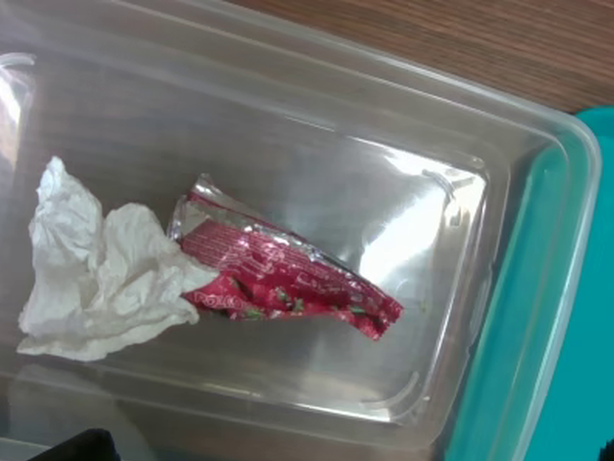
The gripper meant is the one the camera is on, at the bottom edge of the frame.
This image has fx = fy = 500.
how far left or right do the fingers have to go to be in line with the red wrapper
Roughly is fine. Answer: left: 4cm
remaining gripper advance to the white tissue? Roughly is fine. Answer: about 15cm
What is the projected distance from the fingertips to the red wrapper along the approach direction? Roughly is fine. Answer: about 16cm
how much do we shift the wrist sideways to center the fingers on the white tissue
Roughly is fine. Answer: left: 12cm
